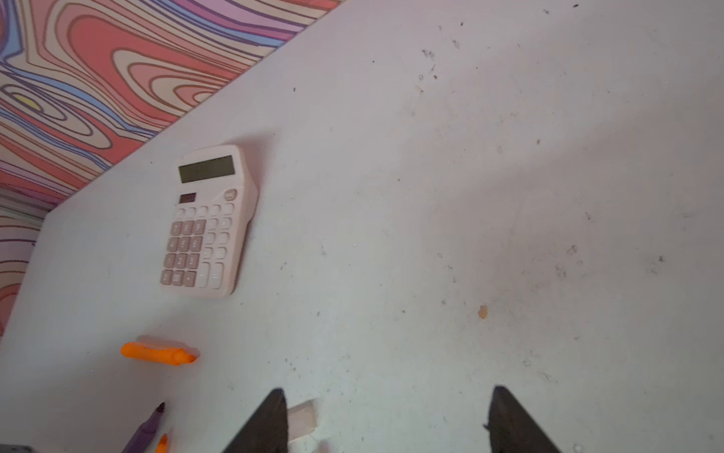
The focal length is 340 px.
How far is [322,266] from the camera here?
0.294 m

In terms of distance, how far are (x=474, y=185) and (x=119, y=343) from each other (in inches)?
17.17

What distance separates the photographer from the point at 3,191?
70.2 centimetres

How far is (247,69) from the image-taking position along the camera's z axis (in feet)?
1.724

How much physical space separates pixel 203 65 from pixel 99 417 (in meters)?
0.442

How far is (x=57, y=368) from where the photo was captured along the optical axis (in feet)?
1.572

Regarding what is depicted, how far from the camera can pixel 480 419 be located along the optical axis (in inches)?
7.67

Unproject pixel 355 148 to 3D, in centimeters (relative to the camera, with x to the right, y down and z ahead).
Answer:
(-0.5, -7.0, 31.9)

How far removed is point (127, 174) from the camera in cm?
57.7

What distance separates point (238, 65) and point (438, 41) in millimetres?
341

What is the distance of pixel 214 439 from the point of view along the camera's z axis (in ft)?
0.971

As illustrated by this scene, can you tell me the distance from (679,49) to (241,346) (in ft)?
1.268

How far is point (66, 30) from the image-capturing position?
0.463 m

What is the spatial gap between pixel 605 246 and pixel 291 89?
1.173 ft

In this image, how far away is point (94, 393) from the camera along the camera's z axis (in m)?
0.412

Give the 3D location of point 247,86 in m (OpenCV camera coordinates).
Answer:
(-0.156, -0.180, 0.467)

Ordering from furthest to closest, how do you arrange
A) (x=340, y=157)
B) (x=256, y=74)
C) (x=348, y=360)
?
(x=256, y=74)
(x=340, y=157)
(x=348, y=360)

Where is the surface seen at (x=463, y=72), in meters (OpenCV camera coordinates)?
(0.087, -0.124, 0.280)

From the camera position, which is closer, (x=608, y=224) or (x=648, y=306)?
(x=648, y=306)

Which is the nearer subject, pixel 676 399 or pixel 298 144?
pixel 676 399

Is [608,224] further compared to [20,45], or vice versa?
[20,45]

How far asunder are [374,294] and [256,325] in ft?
0.397

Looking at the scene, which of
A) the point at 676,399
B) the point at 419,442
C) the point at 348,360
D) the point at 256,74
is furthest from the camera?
the point at 256,74
